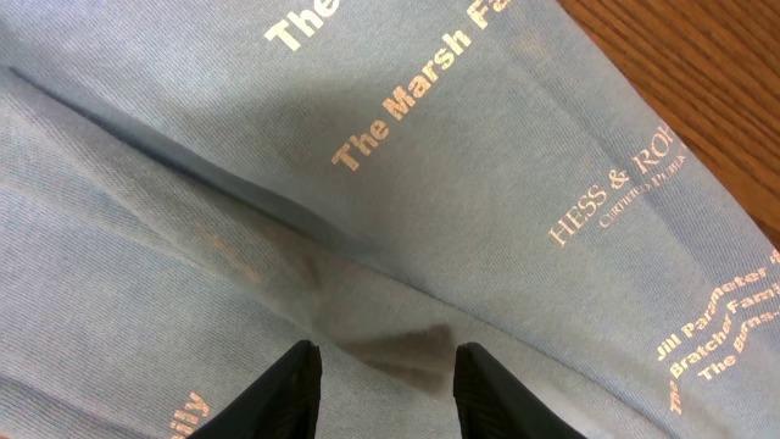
Lateral offset direction of the grey garment at pixel <185, 209> relative to the TCP: left or right?
=> Left
In the wrist camera, up or down from the end effector centerline, how far is the grey garment at pixel <185, 209>? (in millimeters)
=> 30 millimetres up
How far forward must the end effector still travel before its fingertips draw level with the grey garment at pixel <185, 209>? (in millimeters)
=> Approx. 23 millimetres
